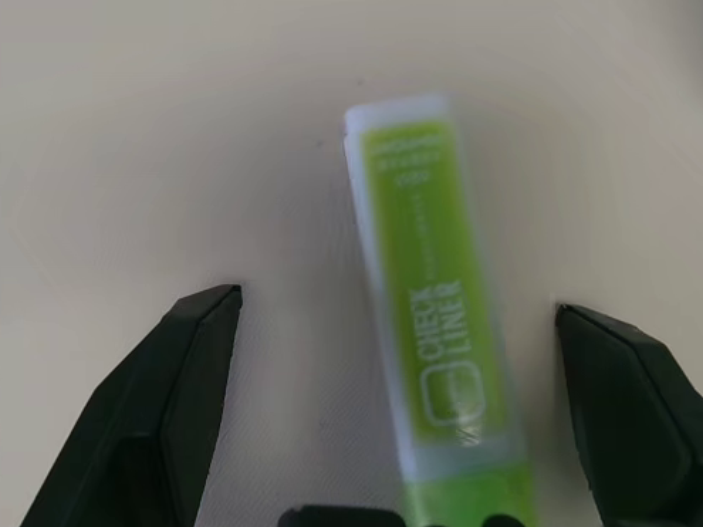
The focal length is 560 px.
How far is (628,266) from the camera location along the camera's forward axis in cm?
11.7

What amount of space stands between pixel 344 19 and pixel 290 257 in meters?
0.056

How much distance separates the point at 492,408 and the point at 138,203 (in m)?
0.088

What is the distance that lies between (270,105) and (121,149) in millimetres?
35

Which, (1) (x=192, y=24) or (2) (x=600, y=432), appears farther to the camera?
(1) (x=192, y=24)

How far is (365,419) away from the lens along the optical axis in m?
0.116

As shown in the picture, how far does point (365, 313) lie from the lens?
4.71 inches

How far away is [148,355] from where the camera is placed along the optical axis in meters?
0.090

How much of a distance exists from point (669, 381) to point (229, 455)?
85 millimetres

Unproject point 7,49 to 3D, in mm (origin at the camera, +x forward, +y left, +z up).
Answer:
(134, 80, 50)

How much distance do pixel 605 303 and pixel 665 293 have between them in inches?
0.50

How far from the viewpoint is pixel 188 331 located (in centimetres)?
9.6

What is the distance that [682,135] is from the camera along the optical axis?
0.121m

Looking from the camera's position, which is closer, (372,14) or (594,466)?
(594,466)

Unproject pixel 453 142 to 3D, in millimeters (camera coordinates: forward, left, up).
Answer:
(117, -21, 25)

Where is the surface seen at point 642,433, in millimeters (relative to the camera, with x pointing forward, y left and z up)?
(84, -45, -26)

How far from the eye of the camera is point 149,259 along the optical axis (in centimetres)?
12.5

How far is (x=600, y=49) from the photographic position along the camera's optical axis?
0.408 feet

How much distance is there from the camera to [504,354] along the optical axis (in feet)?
0.378

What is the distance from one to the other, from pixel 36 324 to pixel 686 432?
12.7 cm
